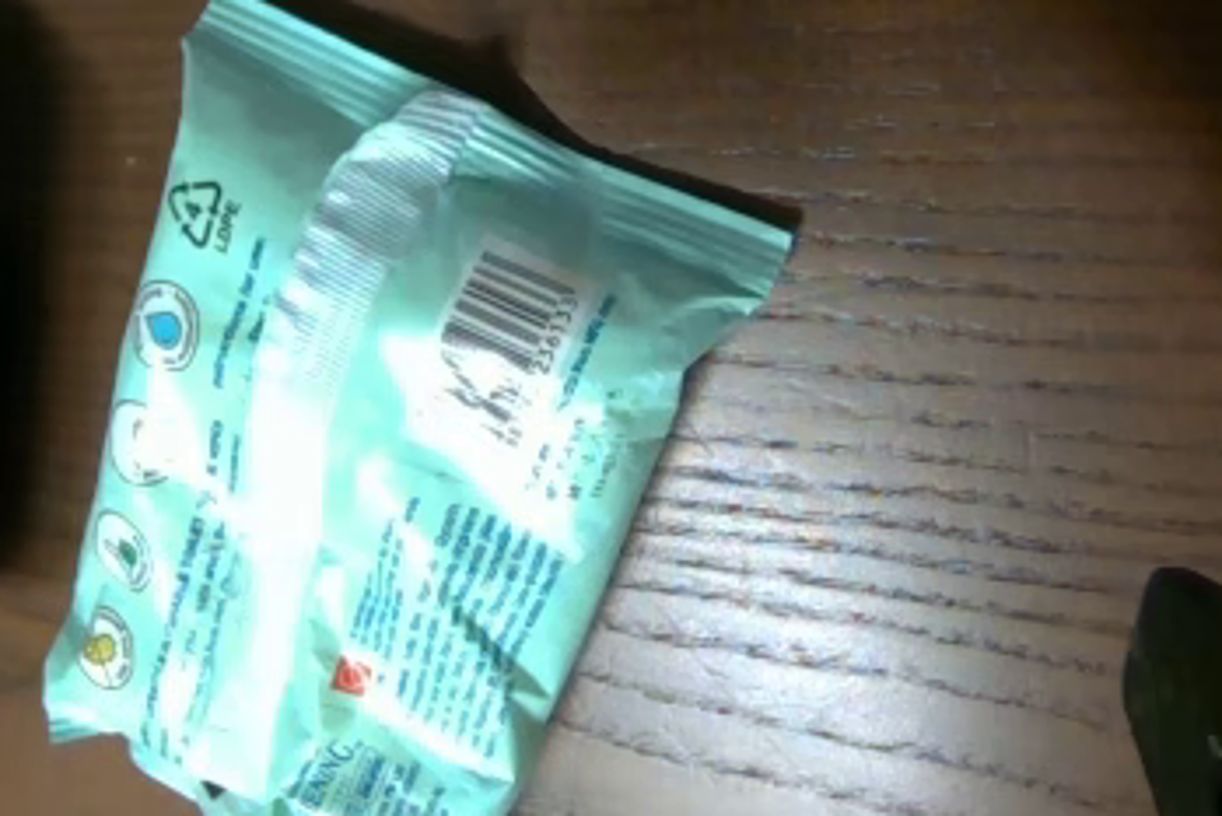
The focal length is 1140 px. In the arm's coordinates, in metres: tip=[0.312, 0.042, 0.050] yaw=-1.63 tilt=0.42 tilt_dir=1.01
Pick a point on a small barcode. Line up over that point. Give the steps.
Small barcode: at (512, 313)
Spot straight below the gripper: (711, 428)
Offset right in the picture ≈ -0.021 m
Offset up in the picture ≈ 0.018 m
Picture right, in the arm's axes = (cos(yaw), sin(yaw)) = (cos(-1.63), sin(-1.63)) = (-0.059, -0.998)
Picture up, in the arm's axes = (-sin(yaw), cos(yaw)) = (0.998, -0.059)
Move = offset right × picture right + offset up × picture up = -0.021 × (-0.059, -0.998) + 0.018 × (0.998, -0.059) = (0.019, 0.020) m
New position = tip + move = (0.312, 0.042) + (0.019, 0.020) = (0.331, 0.062) m
Length of the move = √(0.019² + 0.020²) = 0.028 m
Lined up before moving (within 0.02 m)? 0.028 ≥ 0.02, so no
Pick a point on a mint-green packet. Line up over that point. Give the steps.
Mint-green packet: at (432, 306)
Spot straight below the gripper: (711, 428)
Offset right in the picture ≈ -0.031 m
Offset up in the picture ≈ 0.018 m
Picture right, in the arm's axes = (cos(yaw), sin(yaw)) = (cos(-1.63), sin(-1.63)) = (-0.059, -0.998)
Picture up, in the arm's axes = (-sin(yaw), cos(yaw)) = (0.998, -0.059)
Move = offset right × picture right + offset up × picture up = -0.031 × (-0.059, -0.998) + 0.018 × (0.998, -0.059) = (0.020, 0.030) m
New position = tip + move = (0.312, 0.042) + (0.020, 0.030) = (0.332, 0.072) m
Length of the move = √(0.020² + 0.030²) = 0.036 m
Lined up before moving (within 0.02 m)? 0.036 ≥ 0.02, so no
